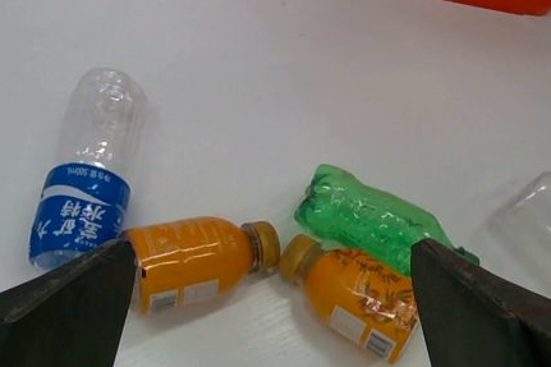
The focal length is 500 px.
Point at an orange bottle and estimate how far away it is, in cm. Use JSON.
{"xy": [193, 260], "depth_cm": 34.8}
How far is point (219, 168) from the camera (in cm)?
45.8
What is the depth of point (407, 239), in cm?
41.0
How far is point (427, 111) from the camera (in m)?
0.536
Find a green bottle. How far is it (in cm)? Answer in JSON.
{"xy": [356, 215], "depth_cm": 41.0}
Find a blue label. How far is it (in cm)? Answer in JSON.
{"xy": [82, 203], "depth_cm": 35.4}
